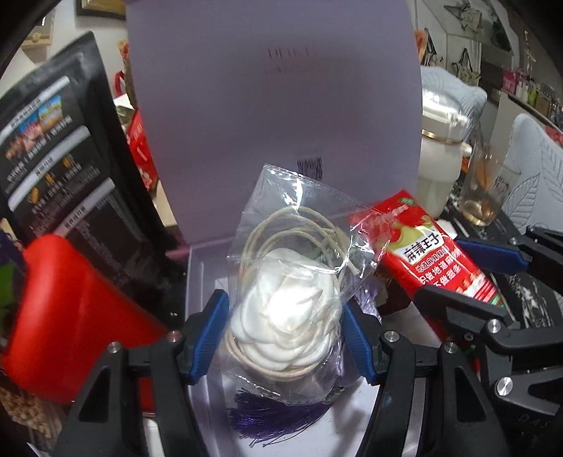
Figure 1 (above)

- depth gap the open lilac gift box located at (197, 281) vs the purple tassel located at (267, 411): 4 centimetres
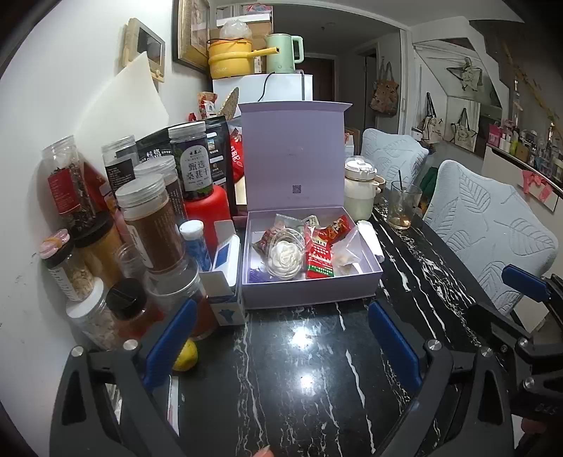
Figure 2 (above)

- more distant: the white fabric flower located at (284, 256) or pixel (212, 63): pixel (212, 63)
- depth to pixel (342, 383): 23 centimetres
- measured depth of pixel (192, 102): 81 centimetres
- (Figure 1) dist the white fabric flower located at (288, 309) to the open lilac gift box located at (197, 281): 11 centimetres
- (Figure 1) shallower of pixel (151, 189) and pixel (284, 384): pixel (284, 384)
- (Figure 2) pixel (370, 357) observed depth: 25 centimetres
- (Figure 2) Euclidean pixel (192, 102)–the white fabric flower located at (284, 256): 90 centimetres
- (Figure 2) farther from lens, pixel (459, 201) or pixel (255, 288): pixel (459, 201)
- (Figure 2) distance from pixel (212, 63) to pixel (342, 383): 126 centimetres
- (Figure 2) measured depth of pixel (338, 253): 39 centimetres
